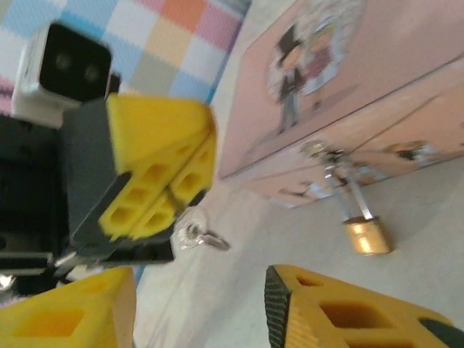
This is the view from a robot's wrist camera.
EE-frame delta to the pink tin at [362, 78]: 0.104 m right, 0.015 m up and 0.154 m forward
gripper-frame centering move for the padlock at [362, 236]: 0.120 m right and 0.096 m down
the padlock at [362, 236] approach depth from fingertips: 0.136 m
